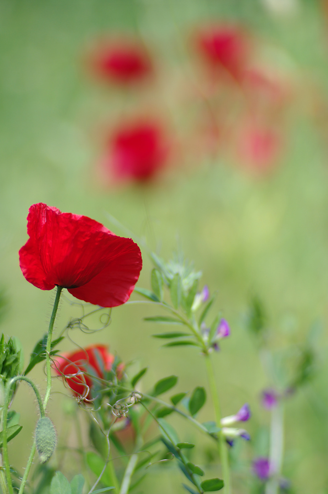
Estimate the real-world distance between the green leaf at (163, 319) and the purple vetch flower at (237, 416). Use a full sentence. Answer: The 3D distance between the green leaf at (163, 319) and the purple vetch flower at (237, 416) comes to 5.9cm.
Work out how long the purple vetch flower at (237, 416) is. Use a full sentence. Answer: At its longest, the purple vetch flower at (237, 416) measures roughly 1.5cm.
